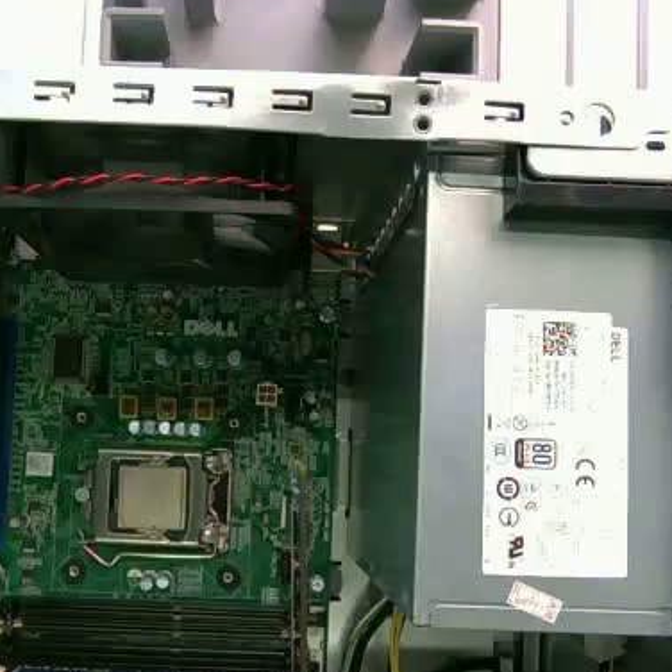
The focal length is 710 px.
Query: Going by the picture, should the CPU socket be shifted left or right to make it more off-centre?
A. right
B. left
Result: B
Query: To grab the CPU socket, should the gripper move toward the right or left side of the image?
A. left
B. right
Result: A
